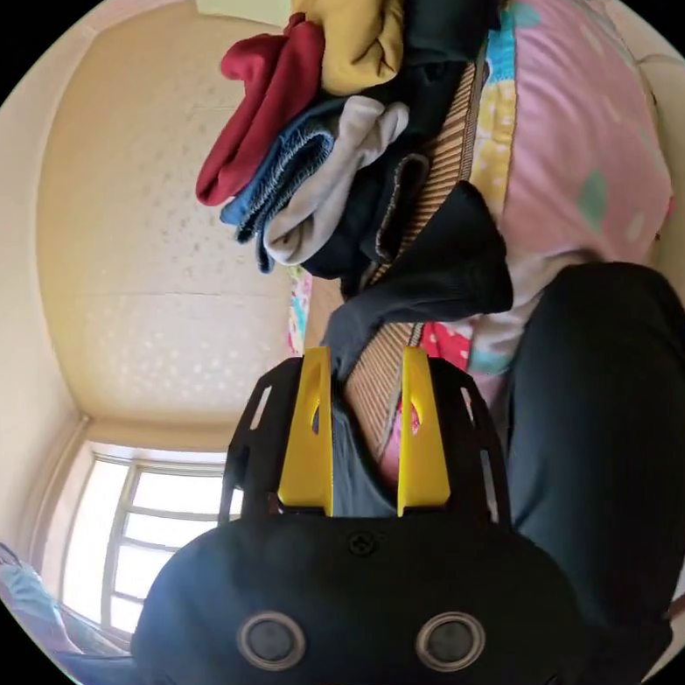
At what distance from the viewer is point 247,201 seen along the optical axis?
0.970ft

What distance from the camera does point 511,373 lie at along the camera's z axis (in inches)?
6.72

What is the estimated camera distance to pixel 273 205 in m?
0.30

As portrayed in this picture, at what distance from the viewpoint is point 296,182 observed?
28.3 cm

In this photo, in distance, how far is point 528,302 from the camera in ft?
0.50

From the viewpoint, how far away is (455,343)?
19.1 cm

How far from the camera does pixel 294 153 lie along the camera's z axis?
25.2 cm
